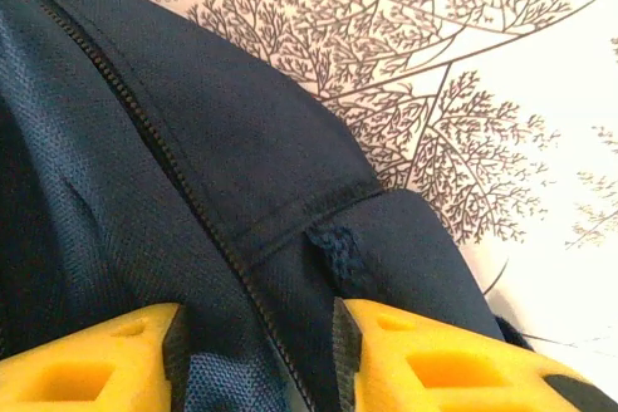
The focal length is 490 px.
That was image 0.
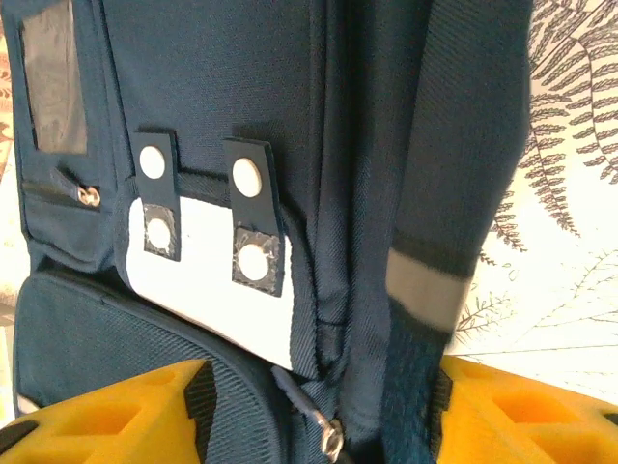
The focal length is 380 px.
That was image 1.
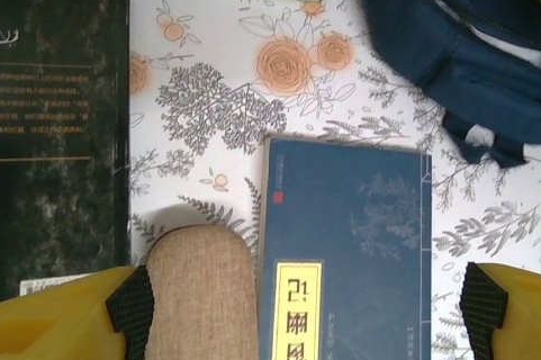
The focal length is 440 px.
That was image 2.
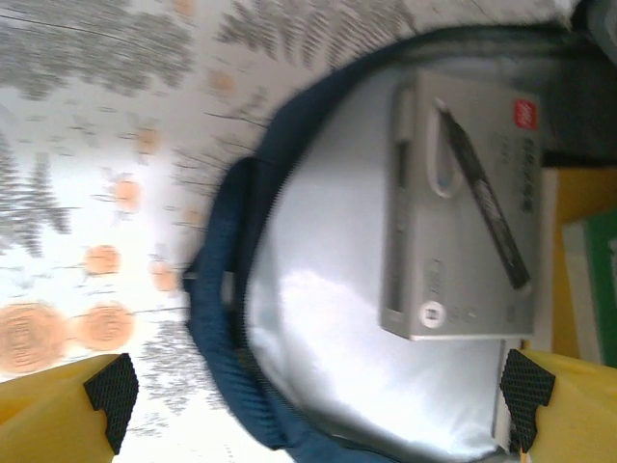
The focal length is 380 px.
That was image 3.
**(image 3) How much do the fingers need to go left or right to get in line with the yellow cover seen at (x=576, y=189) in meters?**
Right 0.162 metres

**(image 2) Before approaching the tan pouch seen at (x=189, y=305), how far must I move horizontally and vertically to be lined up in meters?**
Left 0.062 metres, down 0.121 metres

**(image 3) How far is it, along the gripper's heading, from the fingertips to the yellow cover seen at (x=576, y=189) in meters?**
0.151 metres

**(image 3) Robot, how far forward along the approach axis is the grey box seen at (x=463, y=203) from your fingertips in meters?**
0.130 metres

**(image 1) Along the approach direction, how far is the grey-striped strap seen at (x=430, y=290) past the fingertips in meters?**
0.005 metres

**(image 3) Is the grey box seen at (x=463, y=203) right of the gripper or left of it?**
Right

